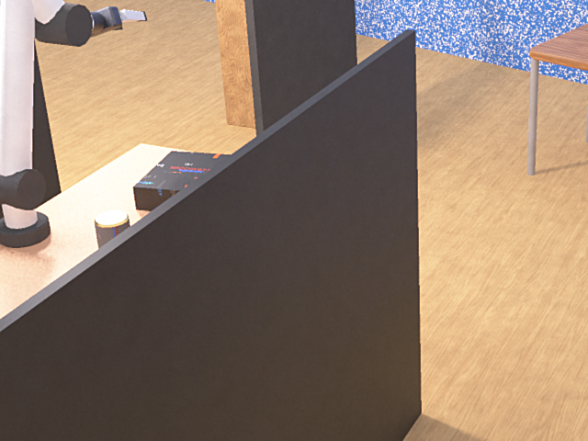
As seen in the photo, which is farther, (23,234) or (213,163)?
(213,163)

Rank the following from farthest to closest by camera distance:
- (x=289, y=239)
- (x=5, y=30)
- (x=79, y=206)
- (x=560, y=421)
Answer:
(x=560, y=421)
(x=79, y=206)
(x=5, y=30)
(x=289, y=239)

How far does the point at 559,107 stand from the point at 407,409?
223.6cm

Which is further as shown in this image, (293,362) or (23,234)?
(23,234)

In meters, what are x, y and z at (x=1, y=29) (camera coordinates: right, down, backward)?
(-0.577, -0.376, -2.126)

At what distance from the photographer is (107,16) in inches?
90.26

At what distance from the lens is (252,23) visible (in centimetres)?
351.3

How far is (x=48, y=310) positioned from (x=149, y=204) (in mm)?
1016

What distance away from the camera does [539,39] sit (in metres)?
4.733

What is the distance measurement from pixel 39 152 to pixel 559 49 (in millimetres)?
1809

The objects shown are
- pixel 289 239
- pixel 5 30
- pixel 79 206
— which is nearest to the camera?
pixel 289 239

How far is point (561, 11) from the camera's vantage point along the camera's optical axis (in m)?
4.602

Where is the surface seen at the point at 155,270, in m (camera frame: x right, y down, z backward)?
(-0.194, 0.070, -1.511)

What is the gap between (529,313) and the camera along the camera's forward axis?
118.68 inches

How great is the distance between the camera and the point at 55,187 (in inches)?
113.90

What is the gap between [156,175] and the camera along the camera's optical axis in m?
2.365

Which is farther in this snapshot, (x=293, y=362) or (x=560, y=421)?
(x=560, y=421)

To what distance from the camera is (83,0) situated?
6.530 meters

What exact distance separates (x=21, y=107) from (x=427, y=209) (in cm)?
181.4

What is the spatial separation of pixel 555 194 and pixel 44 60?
289.8 cm

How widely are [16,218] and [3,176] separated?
0.091m

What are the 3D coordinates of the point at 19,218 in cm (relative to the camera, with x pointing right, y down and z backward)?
(-56.1, -0.5, -220.7)

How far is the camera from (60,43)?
7.126 feet
